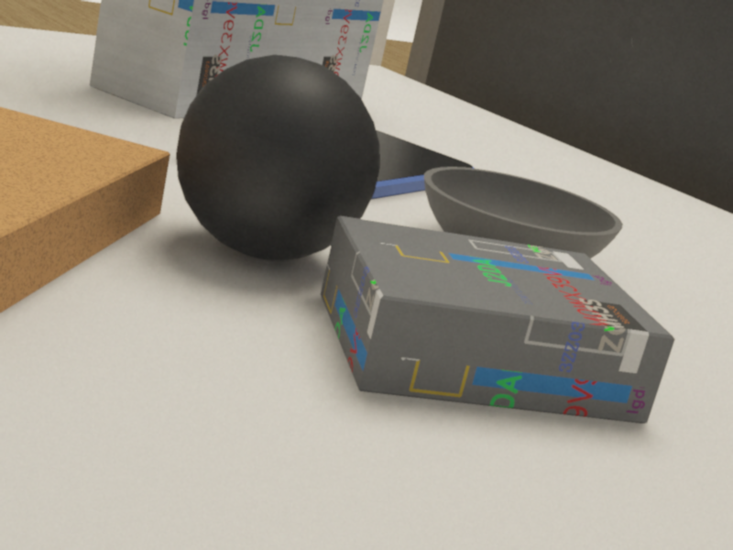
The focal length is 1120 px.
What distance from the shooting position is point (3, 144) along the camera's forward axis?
0.373m

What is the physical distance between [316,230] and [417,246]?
1.53 inches

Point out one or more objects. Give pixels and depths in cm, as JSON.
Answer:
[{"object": "box", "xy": [489, 324], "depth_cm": 31.2}, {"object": "bowl", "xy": [519, 207], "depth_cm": 49.4}, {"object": "ball", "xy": [277, 157], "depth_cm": 35.8}]

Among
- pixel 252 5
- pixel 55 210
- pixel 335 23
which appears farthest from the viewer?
pixel 335 23

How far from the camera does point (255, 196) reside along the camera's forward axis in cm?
36.1

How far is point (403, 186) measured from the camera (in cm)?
52.4

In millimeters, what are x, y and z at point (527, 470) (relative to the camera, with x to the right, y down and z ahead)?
(41, 50, 289)

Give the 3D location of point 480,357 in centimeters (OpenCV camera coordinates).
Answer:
(3.2, 2.3, 31.5)

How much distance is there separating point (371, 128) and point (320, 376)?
0.103 m

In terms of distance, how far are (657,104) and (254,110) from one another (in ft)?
1.552

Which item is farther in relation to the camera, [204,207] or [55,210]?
[204,207]

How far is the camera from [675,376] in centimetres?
37.9

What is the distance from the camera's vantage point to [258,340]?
33.0 centimetres

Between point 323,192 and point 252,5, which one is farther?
point 252,5

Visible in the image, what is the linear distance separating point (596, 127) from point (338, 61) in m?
0.226

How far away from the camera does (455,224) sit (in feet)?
1.433

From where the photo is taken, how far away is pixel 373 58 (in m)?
2.322

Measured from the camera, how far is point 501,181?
1.625ft
